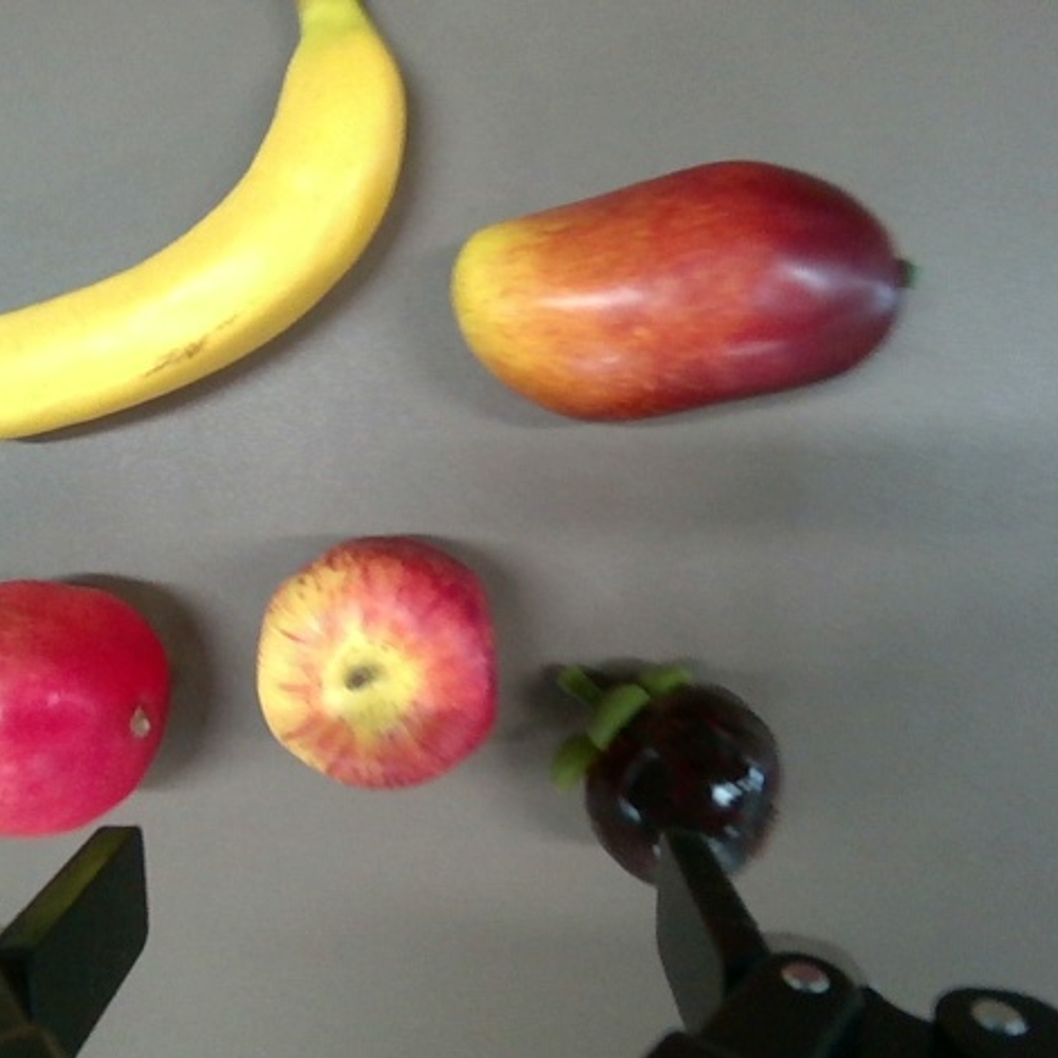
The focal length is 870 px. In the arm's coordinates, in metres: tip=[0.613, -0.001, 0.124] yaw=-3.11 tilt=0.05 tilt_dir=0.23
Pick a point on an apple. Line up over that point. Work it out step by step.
Apple: pixel (376, 661)
Spot straight below the gripper: (431, 756)
Gap right in the picture ≈ -0.014 m
Gap up in the picture ≈ 0.025 m
Picture right, in the arm's axes = (cos(yaw), sin(yaw)) = (cos(-3.11), sin(-3.11)) = (-1.000, -0.032)
Picture up, in the arm's axes = (-sin(yaw), cos(yaw)) = (0.032, -1.000)
Move = gap right × picture right + gap up × picture up = -0.014 × (-1.000, -0.032) + 0.025 × (0.032, -1.000) = (0.015, -0.025) m
New position = tip + move = (0.613, -0.001) + (0.015, -0.025) = (0.628, -0.026) m
Distance to move = √(0.015² + (-0.025)²) = 0.029 m
Lined up to begin with (within 0.02 m)? 0.029 ≥ 0.02, so no
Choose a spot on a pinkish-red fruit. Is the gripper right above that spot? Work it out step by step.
Pinkish-red fruit: pixel (23, 708)
Spot straight below the gripper: (431, 756)
Gap right in the picture ≈ -0.108 m
Gap up in the picture ≈ 0.015 m
Picture right, in the arm's axes = (cos(yaw), sin(yaw)) = (cos(-3.11), sin(-3.11)) = (-1.000, -0.032)
Picture up, in the arm's axes = (-sin(yaw), cos(yaw)) = (0.032, -1.000)
Move = gap right × picture right + gap up × picture up = -0.108 × (-1.000, -0.032) + 0.015 × (0.032, -1.000) = (0.108, -0.012) m
New position = tip + move = (0.613, -0.001) + (0.108, -0.012) = (0.721, -0.013) m
Distance to move = √(0.108² + (-0.012)²) = 0.109 m
Lined up (within 0.02 m)? 0.109 ≥ 0.02, so no
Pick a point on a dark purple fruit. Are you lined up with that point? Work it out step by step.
Dark purple fruit: pixel (686, 776)
Spot straight below the gripper: (431, 756)
Gap right in the picture ≈ 0.070 m
Gap up in the picture ≈ -0.011 m
Picture right, in the arm's axes = (cos(yaw), sin(yaw)) = (cos(-3.11), sin(-3.11)) = (-1.000, -0.032)
Picture up, in the arm's axes = (-sin(yaw), cos(yaw)) = (0.032, -1.000)
Move = gap right × picture right + gap up × picture up = 0.070 × (-1.000, -0.032) + (-0.011) × (0.032, -1.000) = (-0.070, 0.009) m
New position = tip + move = (0.613, -0.001) + (-0.070, 0.009) = (0.543, 0.008) m
Distance to move = √((-0.070)² + 0.009²) = 0.071 m
Lined up (within 0.02 m)? 0.071 ≥ 0.02, so no
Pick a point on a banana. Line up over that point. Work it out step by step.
Banana: pixel (180, 270)
Spot straight below the gripper: (431, 756)
Gap right in the picture ≈ -0.069 m
Gap up in the picture ≈ 0.133 m
Picture right, in the arm's axes = (cos(yaw), sin(yaw)) = (cos(-3.11), sin(-3.11)) = (-1.000, -0.032)
Picture up, in the arm's axes = (-sin(yaw), cos(yaw)) = (0.032, -1.000)
Move = gap right × picture right + gap up × picture up = -0.069 × (-1.000, -0.032) + 0.133 × (0.032, -1.000) = (0.073, -0.131) m
New position = tip + move = (0.613, -0.001) + (0.073, -0.131) = (0.686, -0.132) m
Distance to move = √(0.073² + (-0.131)²) = 0.150 m
Lined up to begin with (within 0.02 m)? 0.150 ≥ 0.02, so no
